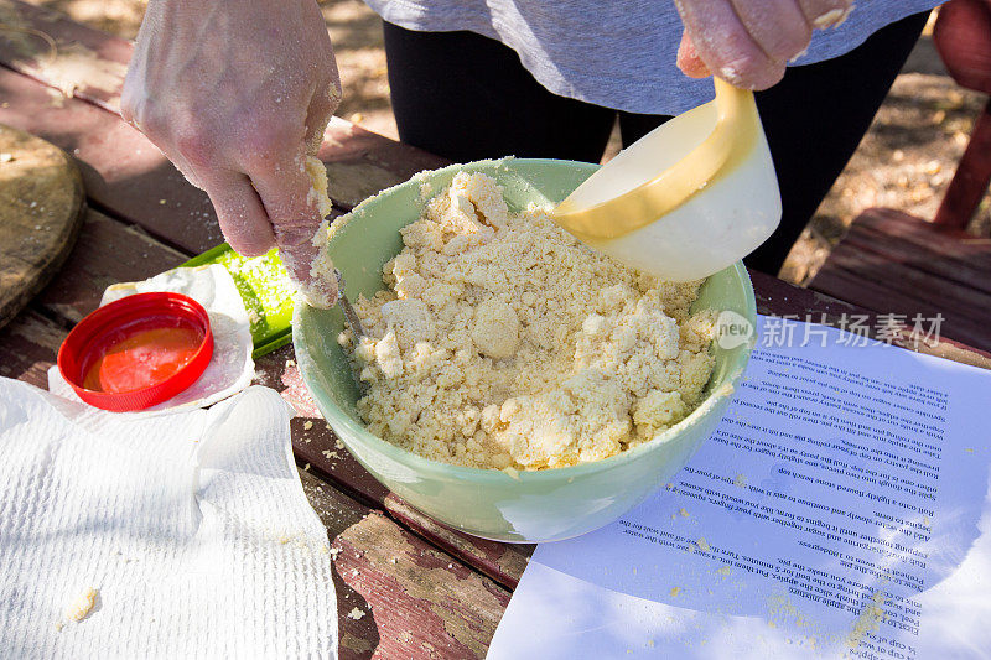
How far apart are the surface at column 261, row 337 and the green mixing bowl near column 475, row 486 in real space, point to point?
Approx. 0.248 m
What is the Euclidean distance between the red plastic lid near column 138, row 351 and the yellow plastic scoop near column 684, row 192?
Approx. 0.382 m
What distance is there between the surface at column 601, row 4 and the crumbly dough near column 522, row 339?
Approx. 0.260 m
